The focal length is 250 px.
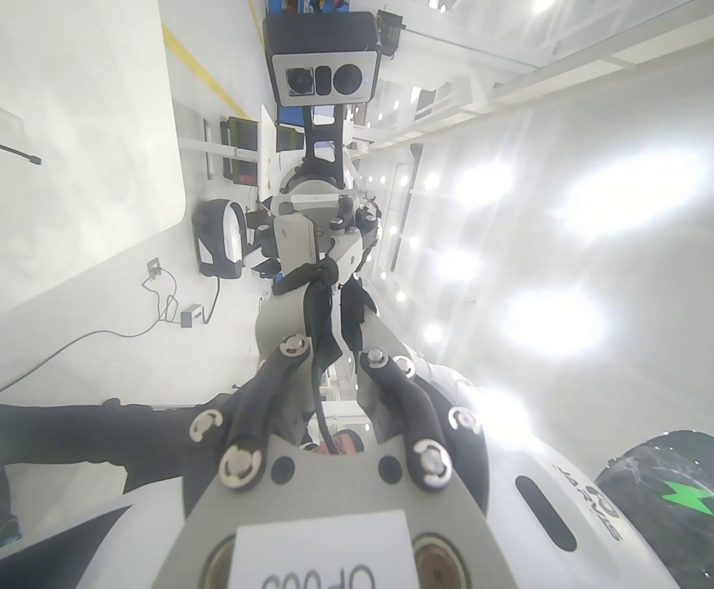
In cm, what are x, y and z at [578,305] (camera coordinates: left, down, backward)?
(-304.7, 16.6, -323.1)

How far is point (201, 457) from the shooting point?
2.54 inches

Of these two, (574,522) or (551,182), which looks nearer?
(574,522)

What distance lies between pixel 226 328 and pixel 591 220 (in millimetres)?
4732

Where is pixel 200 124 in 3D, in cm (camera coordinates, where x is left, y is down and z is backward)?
(120.5, -142.0, -209.9)

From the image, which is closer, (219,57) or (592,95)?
(219,57)

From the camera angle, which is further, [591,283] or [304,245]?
[591,283]

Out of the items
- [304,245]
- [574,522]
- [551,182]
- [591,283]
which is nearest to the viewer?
[304,245]

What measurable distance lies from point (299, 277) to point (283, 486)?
86 millimetres

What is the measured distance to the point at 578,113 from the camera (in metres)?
3.41

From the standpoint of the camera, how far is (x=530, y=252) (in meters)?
3.76

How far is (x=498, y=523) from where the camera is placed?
27.3cm

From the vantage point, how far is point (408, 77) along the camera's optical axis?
4.72 metres

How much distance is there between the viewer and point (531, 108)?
395.9 cm

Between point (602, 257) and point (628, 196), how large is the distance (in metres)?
0.72

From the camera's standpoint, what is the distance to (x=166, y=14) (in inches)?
61.86

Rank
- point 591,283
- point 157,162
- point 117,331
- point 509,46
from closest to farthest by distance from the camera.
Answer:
point 157,162
point 117,331
point 591,283
point 509,46

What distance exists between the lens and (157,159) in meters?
0.39

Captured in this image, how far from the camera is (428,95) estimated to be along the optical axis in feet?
17.01

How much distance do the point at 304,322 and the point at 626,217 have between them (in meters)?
4.41

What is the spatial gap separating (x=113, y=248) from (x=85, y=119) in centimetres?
13.7

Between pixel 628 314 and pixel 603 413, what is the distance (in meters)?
1.22

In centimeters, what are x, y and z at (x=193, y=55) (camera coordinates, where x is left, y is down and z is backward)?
(116.1, -183.9, -193.1)
